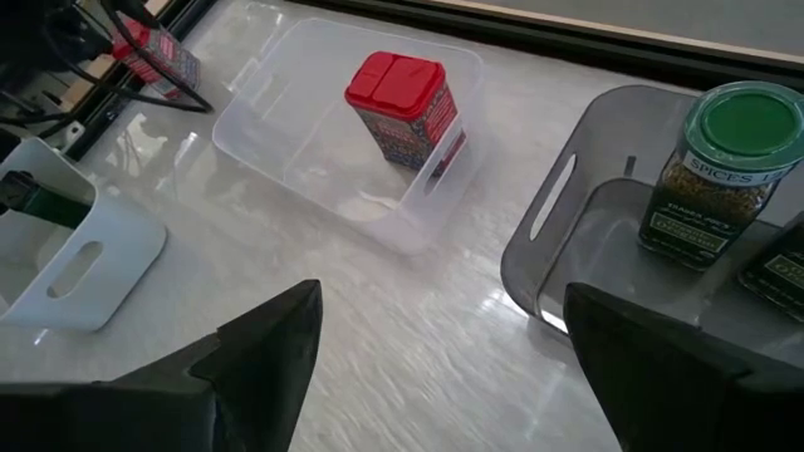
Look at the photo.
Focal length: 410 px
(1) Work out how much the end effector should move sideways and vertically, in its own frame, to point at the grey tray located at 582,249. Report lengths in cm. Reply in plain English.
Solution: To line the gripper up with the grey tray located at 582,249 in its own frame, it should move 10.8 cm right and 5.4 cm down.
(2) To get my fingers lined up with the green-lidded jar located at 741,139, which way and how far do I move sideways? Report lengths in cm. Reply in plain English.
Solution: The side offset from the fingertips to the green-lidded jar located at 741,139 works out to 12.3 cm right.
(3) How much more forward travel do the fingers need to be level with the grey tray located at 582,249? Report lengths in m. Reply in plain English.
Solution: Depth-wise, along the approach, the grey tray located at 582,249 lies in front of the fingers by 0.157 m.
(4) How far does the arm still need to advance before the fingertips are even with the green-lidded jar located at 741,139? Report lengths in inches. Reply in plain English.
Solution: The forward distance from the fingertips along the gripper's pointing direction to the green-lidded jar located at 741,139 is 2.7 in.
